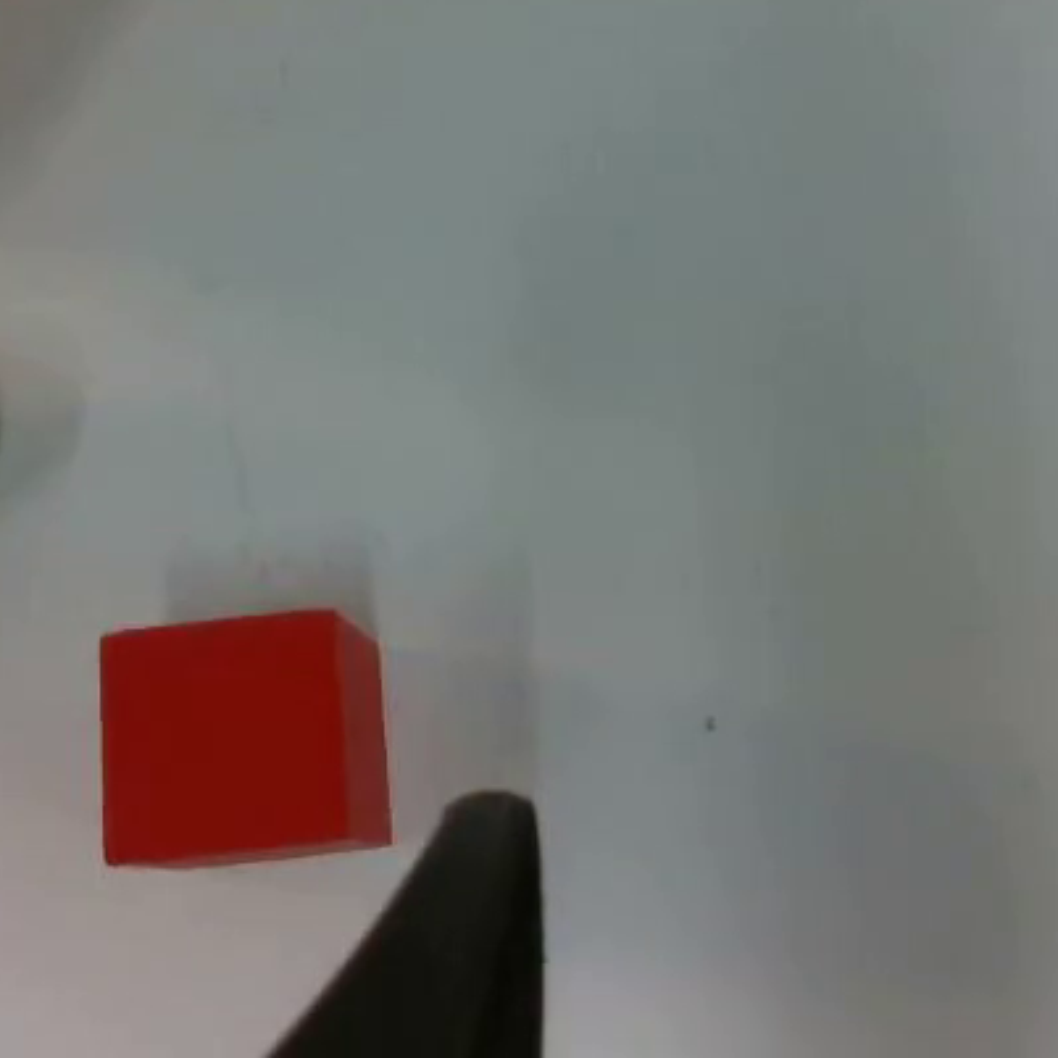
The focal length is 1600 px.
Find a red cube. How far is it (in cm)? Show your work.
Location: (240, 722)
Edge pixels: (102, 748), (383, 728)
Size in the image = √((383 − 102)² + (748 − 728)²) = 282 px
True size ≈ 6.3 cm
Depth = focal length × true size / size in the image = 1600 × 6.3 / 282 = 35.7 cm
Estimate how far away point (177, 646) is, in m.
0.34
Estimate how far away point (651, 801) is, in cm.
37.2
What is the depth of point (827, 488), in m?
0.39
